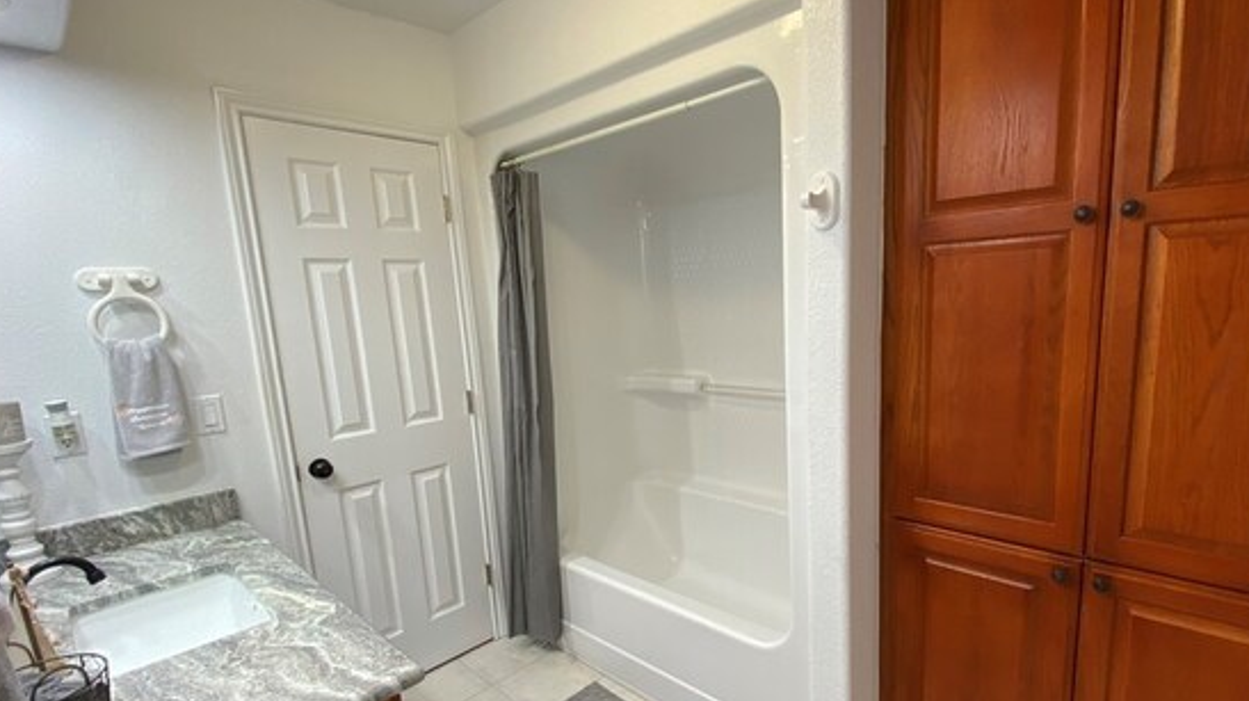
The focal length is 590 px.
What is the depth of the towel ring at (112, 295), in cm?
164.7
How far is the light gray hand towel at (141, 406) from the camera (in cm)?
165.3
